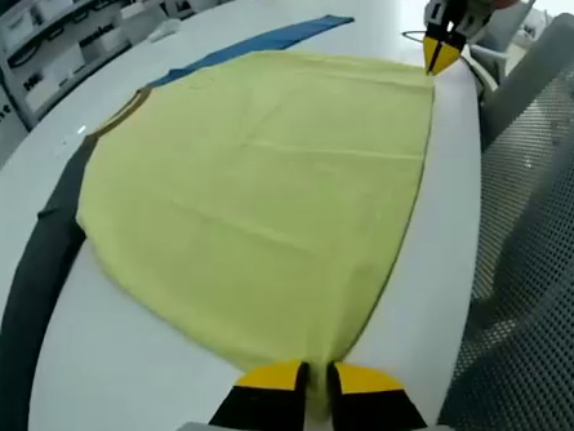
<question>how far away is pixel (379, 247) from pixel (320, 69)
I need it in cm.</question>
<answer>around 26.1 cm</answer>
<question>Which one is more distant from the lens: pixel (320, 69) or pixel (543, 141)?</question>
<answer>pixel (320, 69)</answer>
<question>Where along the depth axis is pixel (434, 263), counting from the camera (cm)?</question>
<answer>around 14.2 cm</answer>
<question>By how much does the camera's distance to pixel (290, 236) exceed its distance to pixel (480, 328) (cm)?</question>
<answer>around 5.4 cm</answer>
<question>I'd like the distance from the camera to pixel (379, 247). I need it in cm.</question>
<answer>around 15.3 cm</answer>
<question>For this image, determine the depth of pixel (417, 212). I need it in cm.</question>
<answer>around 16.4 cm</answer>
